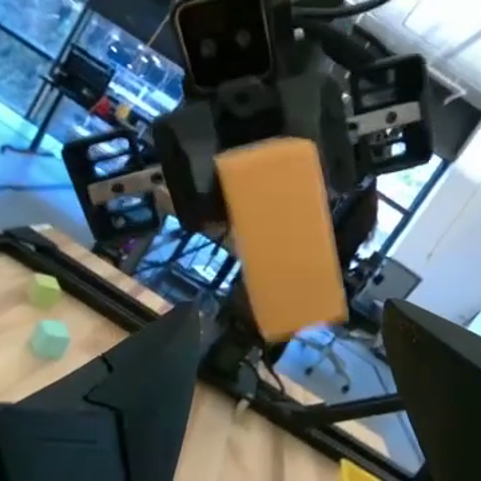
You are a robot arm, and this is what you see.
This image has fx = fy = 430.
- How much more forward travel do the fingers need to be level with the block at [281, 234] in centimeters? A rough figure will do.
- The approach depth from the fingertips to the block at [281, 234] is about 3 cm.
